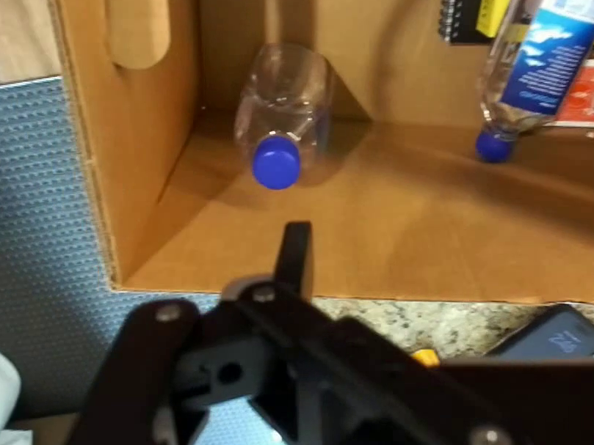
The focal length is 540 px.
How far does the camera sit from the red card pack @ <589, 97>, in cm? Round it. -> 48
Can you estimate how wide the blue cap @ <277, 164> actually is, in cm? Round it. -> 3
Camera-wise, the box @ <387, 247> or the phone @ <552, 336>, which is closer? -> box
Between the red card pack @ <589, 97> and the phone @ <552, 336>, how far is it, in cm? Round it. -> 23
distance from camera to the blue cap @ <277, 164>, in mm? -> 335
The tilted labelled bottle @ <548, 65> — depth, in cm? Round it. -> 39
